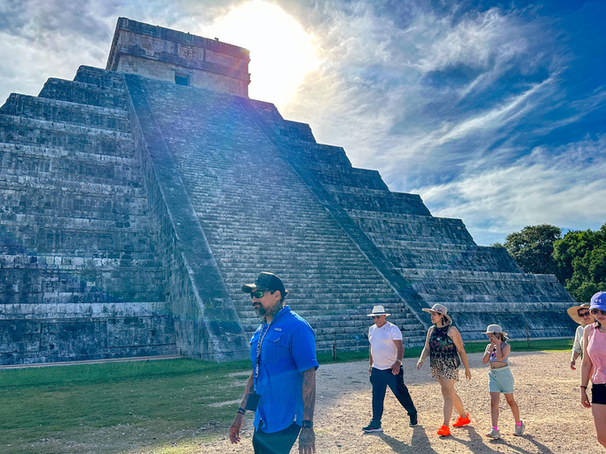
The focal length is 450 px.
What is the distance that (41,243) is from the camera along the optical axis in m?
13.5

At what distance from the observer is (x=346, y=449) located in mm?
4835

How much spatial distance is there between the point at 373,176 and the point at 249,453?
21.5 metres

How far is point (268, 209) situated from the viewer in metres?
16.9

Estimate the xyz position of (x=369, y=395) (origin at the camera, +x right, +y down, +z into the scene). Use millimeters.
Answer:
(1063, 2700, 7246)

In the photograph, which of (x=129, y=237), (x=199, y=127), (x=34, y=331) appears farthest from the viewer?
(x=199, y=127)

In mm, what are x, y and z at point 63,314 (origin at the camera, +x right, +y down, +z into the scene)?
(-5990, 2185, 11287)

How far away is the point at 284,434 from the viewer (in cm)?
310

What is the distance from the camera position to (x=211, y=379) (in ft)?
27.5

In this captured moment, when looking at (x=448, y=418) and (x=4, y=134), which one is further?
(x=4, y=134)

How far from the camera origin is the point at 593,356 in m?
4.20

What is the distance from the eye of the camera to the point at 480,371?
373 inches

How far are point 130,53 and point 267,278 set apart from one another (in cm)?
2685

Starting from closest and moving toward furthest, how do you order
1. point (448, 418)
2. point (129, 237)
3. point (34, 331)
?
point (448, 418) < point (34, 331) < point (129, 237)

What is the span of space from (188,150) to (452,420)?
51.6ft

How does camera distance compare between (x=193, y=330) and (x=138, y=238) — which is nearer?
(x=193, y=330)

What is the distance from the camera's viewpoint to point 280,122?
27210 millimetres

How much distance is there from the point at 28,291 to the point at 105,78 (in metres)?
15.0

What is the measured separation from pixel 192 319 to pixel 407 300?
6.99 m

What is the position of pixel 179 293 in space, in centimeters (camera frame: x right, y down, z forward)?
(-338, 181, 1241)

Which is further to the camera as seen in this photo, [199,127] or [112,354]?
[199,127]

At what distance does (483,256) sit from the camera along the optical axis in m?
21.5

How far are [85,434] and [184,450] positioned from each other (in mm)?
1462
